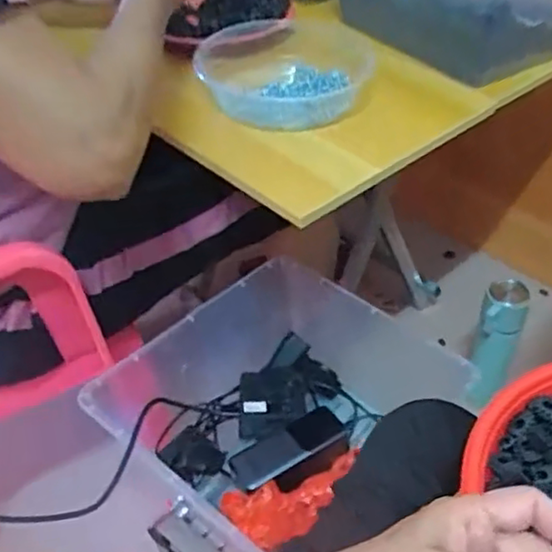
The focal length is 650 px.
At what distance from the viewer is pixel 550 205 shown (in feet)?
4.06

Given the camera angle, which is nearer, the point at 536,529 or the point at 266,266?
the point at 536,529

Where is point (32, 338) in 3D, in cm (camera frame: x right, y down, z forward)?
(-24.3, 6.6, 70.0)

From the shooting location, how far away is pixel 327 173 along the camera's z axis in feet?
2.37

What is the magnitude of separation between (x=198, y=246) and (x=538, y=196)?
77.1 centimetres

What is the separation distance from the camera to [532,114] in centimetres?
107.2

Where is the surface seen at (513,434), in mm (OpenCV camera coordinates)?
(157, 105, 410)

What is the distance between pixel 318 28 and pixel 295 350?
0.40 metres

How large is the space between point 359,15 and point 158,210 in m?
0.35

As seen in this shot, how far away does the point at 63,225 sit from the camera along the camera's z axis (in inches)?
26.51

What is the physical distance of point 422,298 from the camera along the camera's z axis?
4.093 feet

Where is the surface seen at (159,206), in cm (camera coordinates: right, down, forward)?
(-13.0, -7.8, 78.3)

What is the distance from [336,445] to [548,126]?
0.71 meters

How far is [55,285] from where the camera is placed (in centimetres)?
65.9

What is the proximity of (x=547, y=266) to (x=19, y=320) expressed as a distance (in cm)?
104.3

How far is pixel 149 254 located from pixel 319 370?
257mm

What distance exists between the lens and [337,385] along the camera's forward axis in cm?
82.4

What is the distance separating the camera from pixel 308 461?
700mm

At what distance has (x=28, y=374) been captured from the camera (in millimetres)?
734
